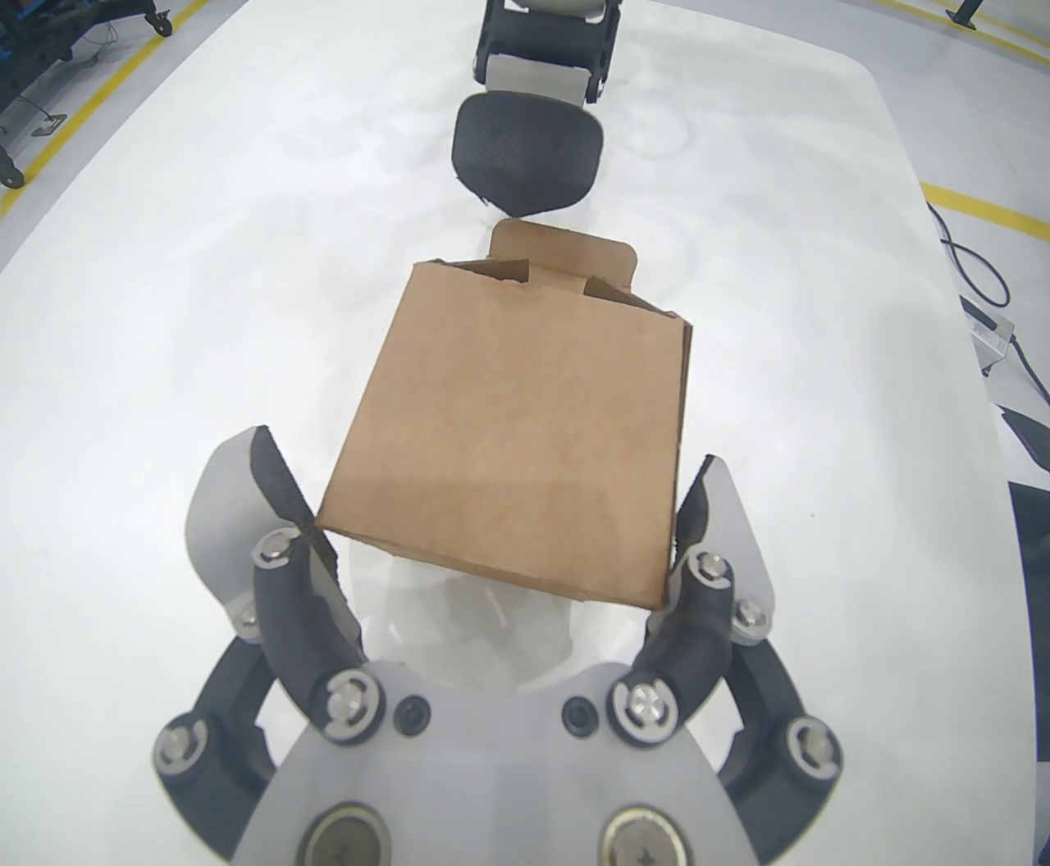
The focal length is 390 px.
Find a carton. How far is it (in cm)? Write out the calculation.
Pixel: (527, 436)
Edges: (374, 366), (681, 441)
Apparent size = √((681 - 374)² + (441 - 366)²) = 316 px
Real size ≈ 8.3 cm
Depth = focal length · real size / apparent size = 390 · 8.3 / 316 = 10.2 cm
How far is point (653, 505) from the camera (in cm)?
9.3
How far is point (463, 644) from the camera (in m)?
0.151
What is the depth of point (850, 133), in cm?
28.6
